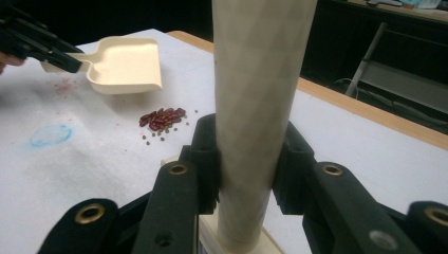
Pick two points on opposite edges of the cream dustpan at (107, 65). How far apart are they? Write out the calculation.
Real size ≈ 12.1 cm
Endpoints: (80, 68), (158, 62)
Apparent size = sqrt((158 - 80)^2 + (68 - 62)^2) = 78 px
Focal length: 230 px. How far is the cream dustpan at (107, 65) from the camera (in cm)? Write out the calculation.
Depth = focal length * real size / apparent size = 230 * 12.1 / 78 = 35.7 cm
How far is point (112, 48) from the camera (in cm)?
42.5
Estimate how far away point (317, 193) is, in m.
0.07
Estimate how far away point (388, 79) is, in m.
1.46
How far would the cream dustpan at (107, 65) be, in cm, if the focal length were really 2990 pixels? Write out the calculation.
Depth = focal length * real size / apparent size = 2990 * 12.1 / 78 = 463.8 cm
